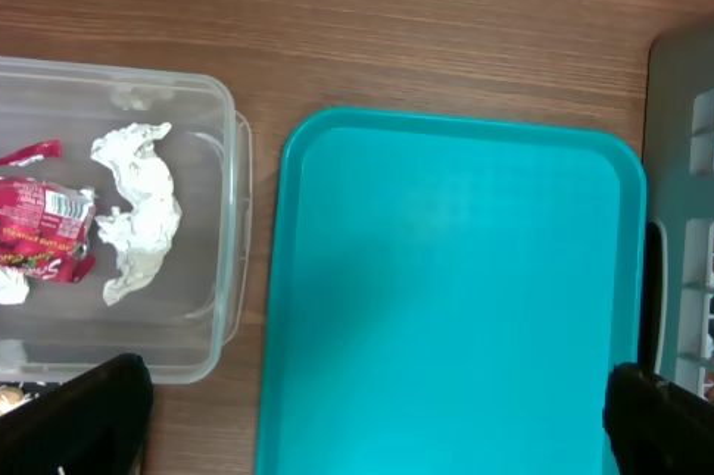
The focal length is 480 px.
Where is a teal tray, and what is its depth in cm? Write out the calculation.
Pixel: (455, 306)
Edges: (271, 288), (638, 316)
Apparent size = sqrt((638 - 271)**2 + (316 - 288)**2) = 368 px
Physical size ~ 30.5 cm
Distance from the camera = focal length * physical size / apparent size = 480 * 30.5 / 368 = 39.8 cm
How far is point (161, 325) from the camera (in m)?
0.377
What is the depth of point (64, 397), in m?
0.072
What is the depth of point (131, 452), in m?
0.090
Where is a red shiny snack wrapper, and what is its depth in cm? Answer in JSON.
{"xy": [19, 218], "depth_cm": 34.8}
